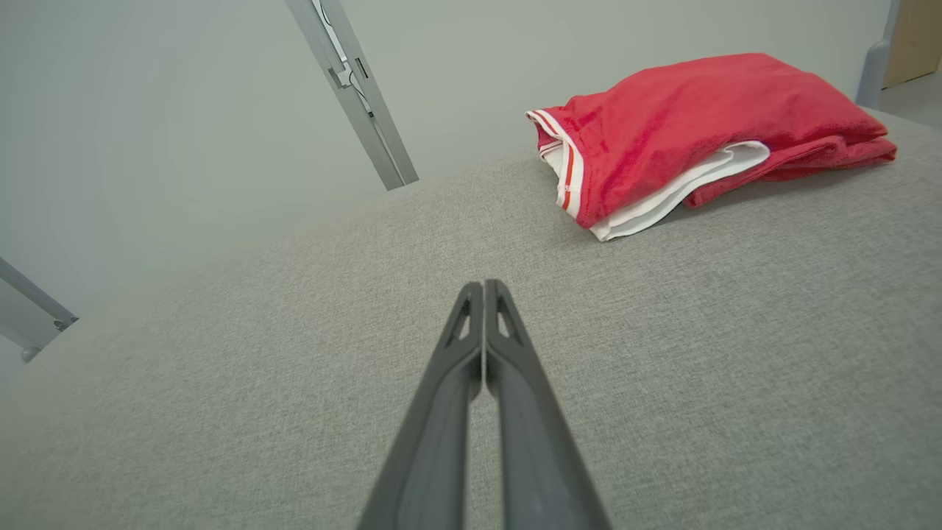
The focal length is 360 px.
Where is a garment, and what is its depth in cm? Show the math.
Pixel: (692, 132)
Edge pixels: (556, 175), (842, 94)
Span in the image = √((842 - 556)² + (175 - 94)²) = 297 px
Actual span ≈ 19.8 cm
Depth = focal length · actual span / span in the image = 360 · 19.8 / 297 = 24.0 cm
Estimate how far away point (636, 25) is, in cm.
63.3
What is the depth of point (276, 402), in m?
0.24
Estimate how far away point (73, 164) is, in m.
0.72
